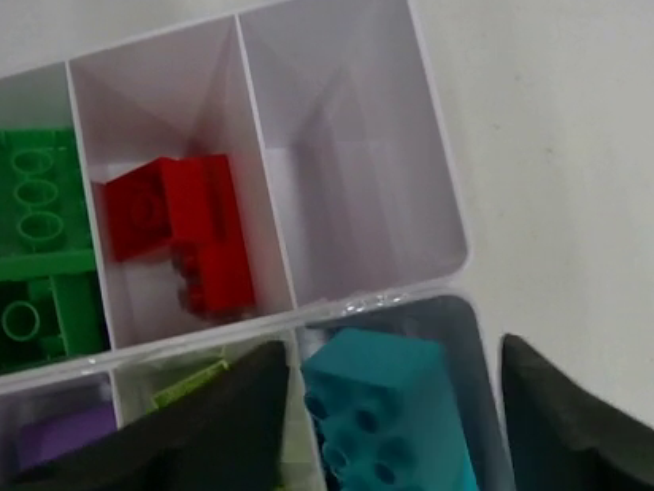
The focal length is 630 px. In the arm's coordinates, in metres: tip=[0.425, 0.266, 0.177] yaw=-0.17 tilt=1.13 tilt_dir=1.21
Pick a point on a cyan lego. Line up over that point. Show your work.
Cyan lego: pixel (389, 418)
Where the gripper would land: (376, 358)
Error right in the picture ≈ 0.001 m
Error up in the picture ≈ -0.015 m
Picture right, in the arm's axes = (cos(yaw), sin(yaw)) = (cos(-0.17), sin(-0.17)) = (0.986, -0.169)
Picture up, in the arm's axes = (-sin(yaw), cos(yaw)) = (0.169, 0.986)
Move = error right * picture right + error up * picture up = 0.001 * (0.986, -0.169) + (-0.015) * (0.169, 0.986) = (-0.002, -0.015) m
Goal = tip + move = (0.425, 0.266) + (-0.002, -0.015) = (0.423, 0.251) m
Length of the move = sqrt((-0.002)^2 + (-0.015)^2) = 0.015 m
Lined up before moving (within 0.02 m)? 0.015 < 0.02, so yes
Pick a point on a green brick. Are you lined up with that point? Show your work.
Green brick: pixel (37, 232)
Where the gripper would land: (376, 358)
Error right in the picture ≈ -0.093 m
Error up in the picture ≈ 0.045 m
Picture right, in the arm's axes = (cos(yaw), sin(yaw)) = (cos(-0.17), sin(-0.17)) = (0.986, -0.169)
Picture up, in the arm's axes = (-sin(yaw), cos(yaw)) = (0.169, 0.986)
Move = error right * picture right + error up * picture up = -0.093 * (0.986, -0.169) + 0.045 * (0.169, 0.986) = (-0.084, 0.060) m
Goal = tip + move = (0.425, 0.266) + (-0.084, 0.060) = (0.341, 0.326) m
Length of the move = sqrt((-0.084)^2 + 0.060^2) = 0.103 m
Lined up (within 0.02 m)? 0.103 >= 0.02, so no
